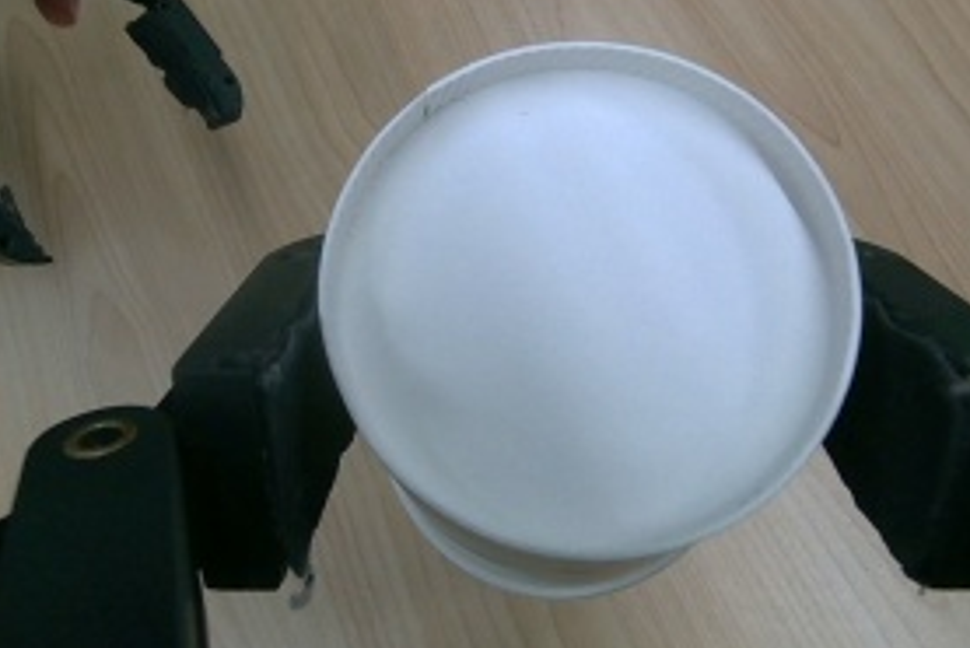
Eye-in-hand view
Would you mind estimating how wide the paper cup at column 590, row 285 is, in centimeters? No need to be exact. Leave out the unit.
5

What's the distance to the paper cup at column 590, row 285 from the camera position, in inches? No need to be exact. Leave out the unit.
3

